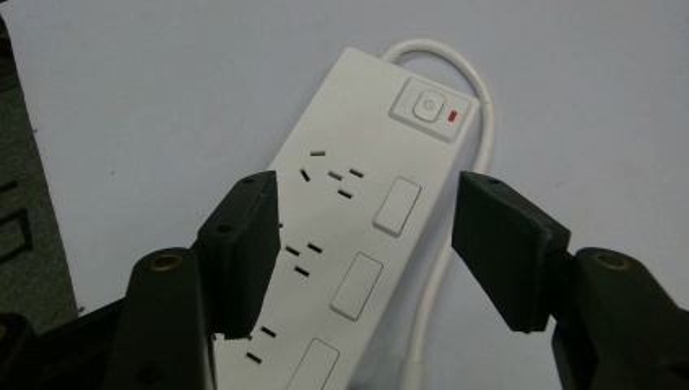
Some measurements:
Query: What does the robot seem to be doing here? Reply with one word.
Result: Reaching
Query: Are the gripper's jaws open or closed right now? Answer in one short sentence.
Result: The gripper's jaws are open.
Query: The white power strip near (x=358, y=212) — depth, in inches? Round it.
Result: Approx. 7 in.
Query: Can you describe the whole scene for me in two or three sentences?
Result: A white power strip with several sockets, rectangular switches and a small red indicator lies on a plain, pale surface, with its white cord curving around one side. Two dark gripper fingers reach in from the left and right edges of the view. A darker area is visible beyond the pale surface at the far left.
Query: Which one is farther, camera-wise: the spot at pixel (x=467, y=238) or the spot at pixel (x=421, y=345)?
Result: The spot at pixel (x=421, y=345).
